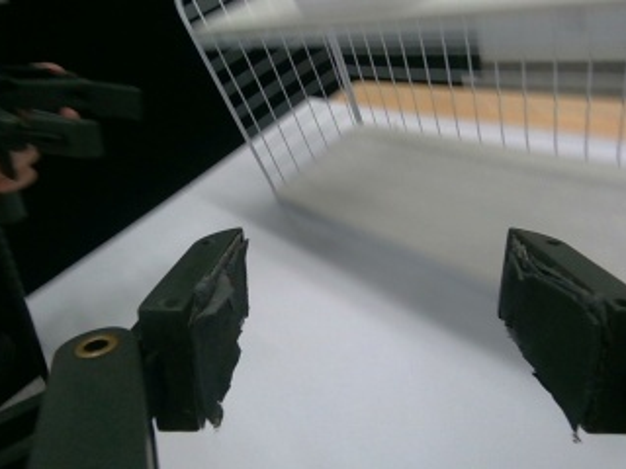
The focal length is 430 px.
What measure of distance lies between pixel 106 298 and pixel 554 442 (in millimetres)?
450

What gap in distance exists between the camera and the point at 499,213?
0.341 metres

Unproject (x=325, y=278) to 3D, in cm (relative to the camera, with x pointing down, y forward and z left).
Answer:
(4.0, 38.3, -1.2)

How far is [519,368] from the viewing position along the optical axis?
25.8 centimetres

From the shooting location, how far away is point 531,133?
1.314 feet

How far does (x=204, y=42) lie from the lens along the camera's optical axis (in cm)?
40.6

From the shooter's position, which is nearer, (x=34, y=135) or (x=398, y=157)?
(x=34, y=135)

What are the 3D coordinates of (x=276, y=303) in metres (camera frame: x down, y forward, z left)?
(0.063, 0.385, 0.032)

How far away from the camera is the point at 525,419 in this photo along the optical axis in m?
0.237

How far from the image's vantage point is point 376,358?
30.5cm

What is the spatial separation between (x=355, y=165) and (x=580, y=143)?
0.722 ft

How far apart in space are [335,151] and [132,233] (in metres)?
0.290

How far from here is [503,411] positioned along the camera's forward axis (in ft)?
0.803

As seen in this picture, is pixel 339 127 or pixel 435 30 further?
pixel 339 127

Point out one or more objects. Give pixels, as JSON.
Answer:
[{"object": "basket", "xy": [509, 88]}]

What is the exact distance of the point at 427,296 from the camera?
0.325 meters

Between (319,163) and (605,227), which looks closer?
(605,227)

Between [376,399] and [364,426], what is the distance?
0.063ft
